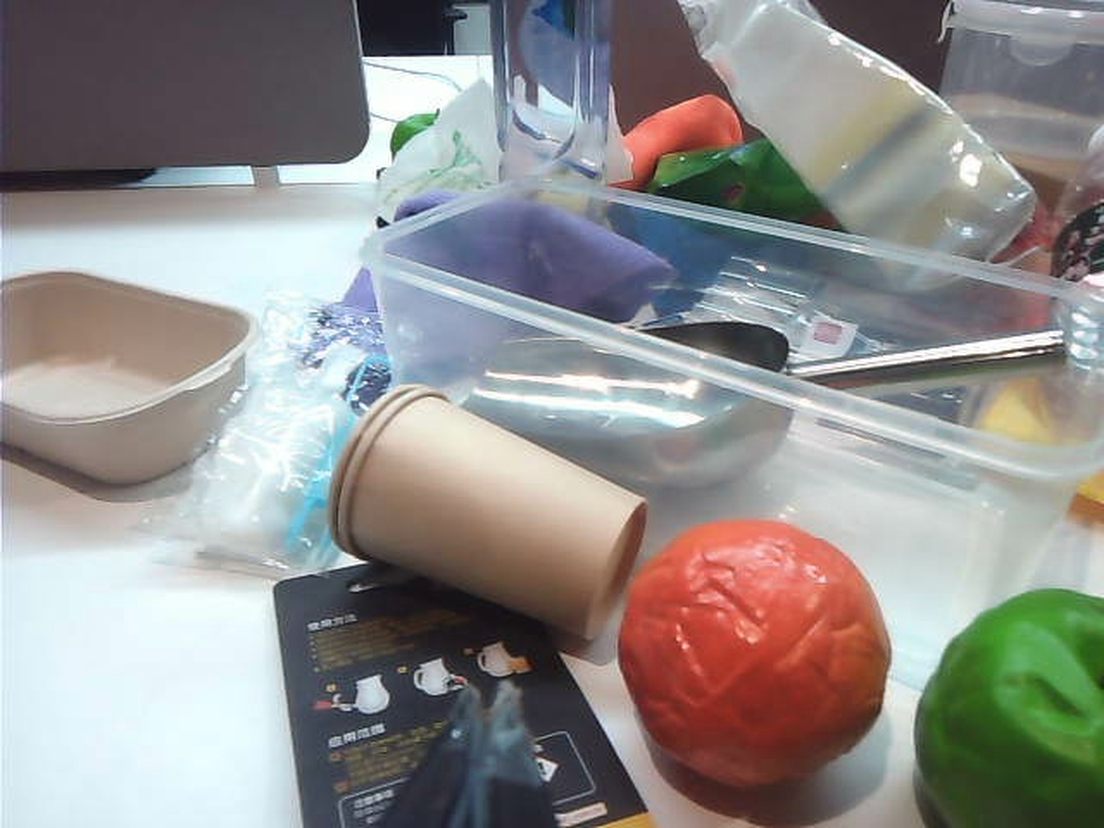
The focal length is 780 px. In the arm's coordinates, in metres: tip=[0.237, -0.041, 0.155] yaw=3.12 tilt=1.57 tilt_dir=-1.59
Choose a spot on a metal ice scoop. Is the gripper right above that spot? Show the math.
Metal ice scoop: pixel (630, 406)
Where the gripper would land: below the picture
Error right in the picture ≈ 0.032 m
Error up in the picture ≈ 0.184 m
Picture right, in the arm's axes = (cos(yaw), sin(yaw)) = (cos(3.12), sin(3.12)) = (-1.000, 0.022)
Picture up, in the arm's axes = (-sin(yaw), cos(yaw)) = (-0.022, -1.000)
Move = error right * picture right + error up * picture up = 0.032 * (-1.000, 0.022) + 0.184 * (-0.022, -1.000) = (-0.036, -0.183) m
New position = tip + move = (0.237, -0.041) + (-0.036, -0.183) = (0.201, -0.224) m
Length of the move = sqrt((-0.036)^2 + (-0.183)^2) = 0.187 m
Lined up (within 0.02 m)? 0.187 >= 0.02, so no
